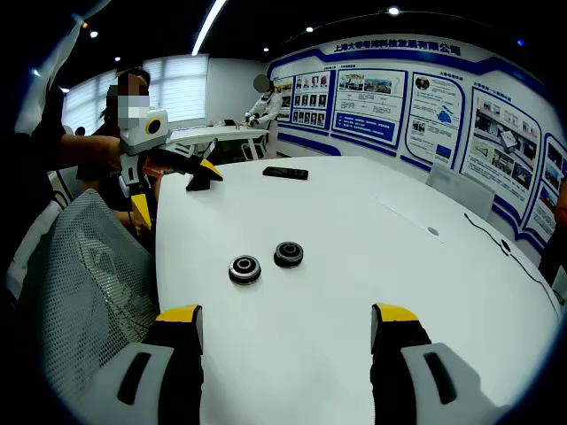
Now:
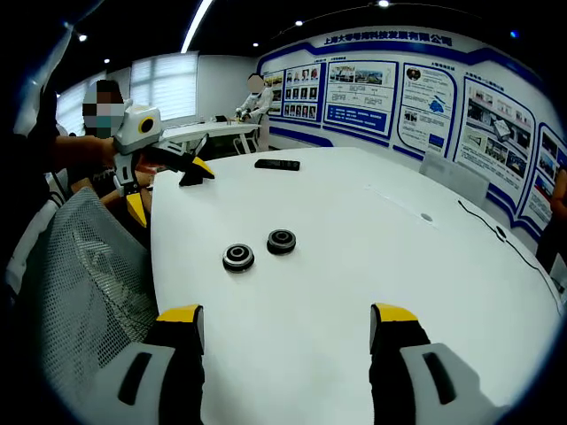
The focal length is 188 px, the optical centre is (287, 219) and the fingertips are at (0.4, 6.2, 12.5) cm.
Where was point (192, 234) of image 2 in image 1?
[198, 240]
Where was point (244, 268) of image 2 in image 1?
[250, 281]
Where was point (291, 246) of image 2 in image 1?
[298, 259]
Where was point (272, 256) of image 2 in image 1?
[279, 268]
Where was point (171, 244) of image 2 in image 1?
[176, 250]
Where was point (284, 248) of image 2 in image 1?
[292, 261]
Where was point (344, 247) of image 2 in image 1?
[350, 260]
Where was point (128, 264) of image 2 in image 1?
[132, 267]
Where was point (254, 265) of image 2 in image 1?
[260, 277]
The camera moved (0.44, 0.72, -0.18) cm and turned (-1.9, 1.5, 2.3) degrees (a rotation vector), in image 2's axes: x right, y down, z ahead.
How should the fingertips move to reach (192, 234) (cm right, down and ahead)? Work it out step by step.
In image 1: (198, 240)
Lens distortion: small
Without the rotation = (198, 240) rotated by (1.9, -1.5, -2.3) degrees = (193, 238)
Parallax in y = 238 - 234 = 4 px, too small to triangulate
Depth by eye ≈ 29.8 cm
Right of the camera ≈ -16.5 cm
Down from the camera ≈ 2.6 cm
From the fingertips = (right, down, depth) - fingertips = (-16.5, 2.6, 29.8) - (0.4, 6.2, 12.5) = (-16.9, -3.6, 17.3) cm
Between the fingers? no
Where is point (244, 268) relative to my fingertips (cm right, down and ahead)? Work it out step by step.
In image 1: (250, 281)
Lens distortion: small
Without the rotation = (250, 281) rotated by (1.9, -1.5, -2.3) degrees = (248, 276)
Parallax in y = 276 - 268 = 8 px, too small to triangulate
Depth by eye ≈ 23.7 cm
Right of the camera ≈ -5.7 cm
Down from the camera ≈ 6.5 cm
From the fingertips = (right, down, depth) - fingertips = (-5.7, 6.5, 23.7) - (0.4, 6.2, 12.5) = (-6.1, 0.3, 11.2) cm
Between the fingers? no
